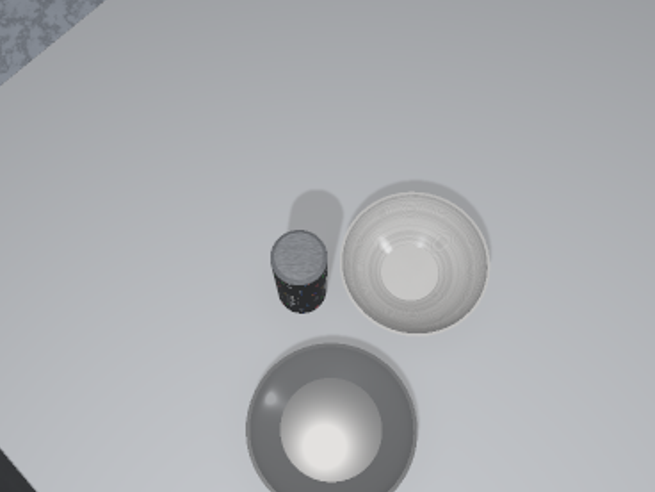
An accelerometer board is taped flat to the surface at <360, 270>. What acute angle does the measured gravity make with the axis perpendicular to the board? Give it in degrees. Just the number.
38
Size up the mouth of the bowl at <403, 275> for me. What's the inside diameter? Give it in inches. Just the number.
5.9
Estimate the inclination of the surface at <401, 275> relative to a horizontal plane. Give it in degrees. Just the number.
0
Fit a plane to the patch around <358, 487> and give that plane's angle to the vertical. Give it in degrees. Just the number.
63
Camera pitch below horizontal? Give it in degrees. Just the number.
73
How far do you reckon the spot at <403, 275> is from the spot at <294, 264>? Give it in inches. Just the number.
6.9
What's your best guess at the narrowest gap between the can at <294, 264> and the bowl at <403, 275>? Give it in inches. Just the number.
0.6
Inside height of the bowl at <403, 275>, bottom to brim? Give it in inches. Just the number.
1.6
